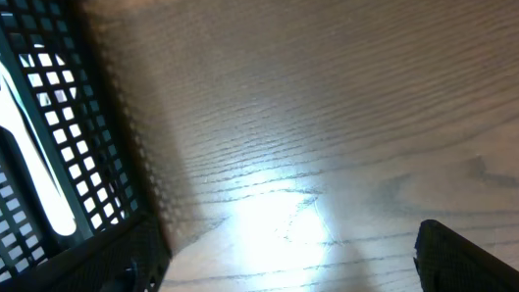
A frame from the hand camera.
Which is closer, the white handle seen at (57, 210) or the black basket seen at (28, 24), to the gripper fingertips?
The black basket.

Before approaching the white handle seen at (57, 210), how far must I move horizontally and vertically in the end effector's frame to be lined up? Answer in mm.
Left: 204 mm / down: 116 mm.

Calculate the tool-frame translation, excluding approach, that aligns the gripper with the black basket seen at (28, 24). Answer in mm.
Left: 161 mm / up: 47 mm.

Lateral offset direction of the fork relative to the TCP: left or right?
Left.

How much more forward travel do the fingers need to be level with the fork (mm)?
~169 mm.

